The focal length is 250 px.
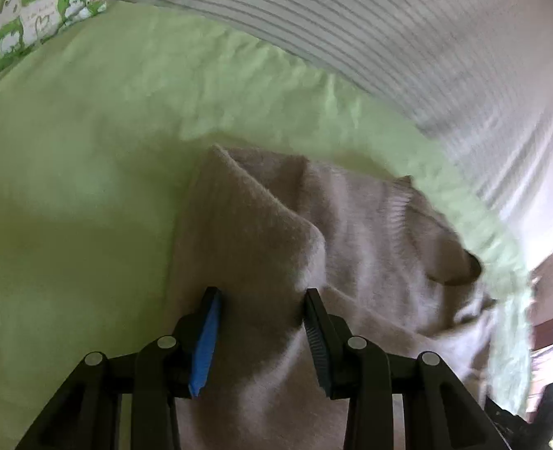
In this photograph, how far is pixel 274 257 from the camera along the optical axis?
104mm

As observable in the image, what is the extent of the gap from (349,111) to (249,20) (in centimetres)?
10.7

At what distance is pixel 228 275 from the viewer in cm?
10.7

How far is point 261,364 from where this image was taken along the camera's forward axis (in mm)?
98

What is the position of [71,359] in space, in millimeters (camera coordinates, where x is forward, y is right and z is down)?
(71, -87, 58)

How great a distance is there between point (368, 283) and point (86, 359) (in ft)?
0.520

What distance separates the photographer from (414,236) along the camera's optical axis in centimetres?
19.5

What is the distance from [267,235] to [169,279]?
4.9 centimetres

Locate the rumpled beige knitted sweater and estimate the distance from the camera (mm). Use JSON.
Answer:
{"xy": [267, 241], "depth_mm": 105}

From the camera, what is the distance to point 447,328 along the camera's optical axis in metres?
0.193

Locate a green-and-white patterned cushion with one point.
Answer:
(12, 26)

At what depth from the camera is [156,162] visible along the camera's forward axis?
0.370ft

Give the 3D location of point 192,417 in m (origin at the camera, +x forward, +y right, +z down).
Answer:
(0.089, -0.038, 0.090)

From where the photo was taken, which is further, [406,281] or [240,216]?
[406,281]

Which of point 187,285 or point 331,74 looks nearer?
point 187,285

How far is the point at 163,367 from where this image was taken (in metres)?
0.061

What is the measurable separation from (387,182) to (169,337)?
18.1 centimetres

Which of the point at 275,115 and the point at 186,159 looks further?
the point at 275,115

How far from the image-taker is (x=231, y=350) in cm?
10.0
